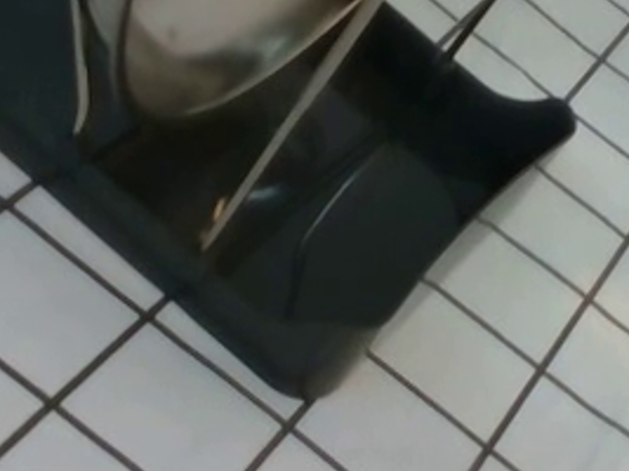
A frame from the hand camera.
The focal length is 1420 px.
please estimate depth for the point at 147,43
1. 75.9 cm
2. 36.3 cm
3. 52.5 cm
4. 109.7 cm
2
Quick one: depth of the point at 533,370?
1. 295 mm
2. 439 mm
2
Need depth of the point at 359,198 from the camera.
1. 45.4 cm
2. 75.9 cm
1
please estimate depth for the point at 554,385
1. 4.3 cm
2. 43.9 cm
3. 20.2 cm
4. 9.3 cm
2
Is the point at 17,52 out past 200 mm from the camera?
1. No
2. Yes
2
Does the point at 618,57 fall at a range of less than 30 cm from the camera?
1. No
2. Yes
1
